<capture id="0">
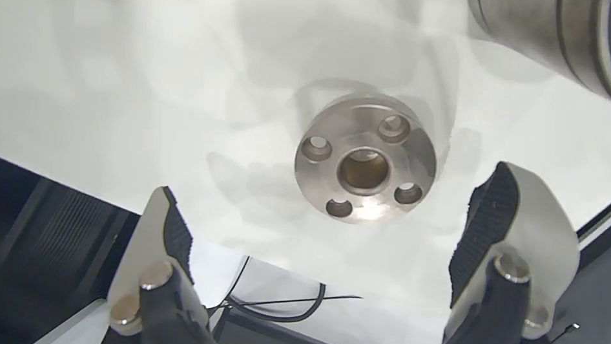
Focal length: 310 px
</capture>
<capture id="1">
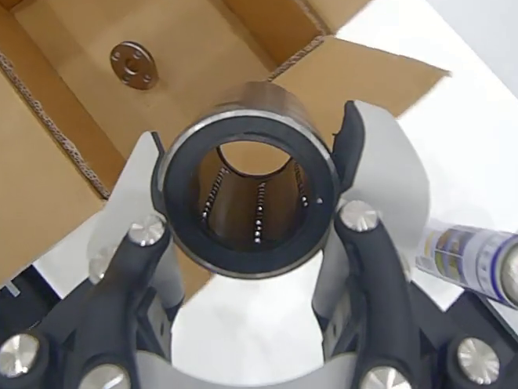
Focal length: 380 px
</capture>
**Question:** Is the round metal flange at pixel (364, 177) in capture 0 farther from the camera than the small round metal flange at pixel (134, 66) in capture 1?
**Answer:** no

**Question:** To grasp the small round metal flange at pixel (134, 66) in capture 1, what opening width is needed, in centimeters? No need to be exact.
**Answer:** 6 cm

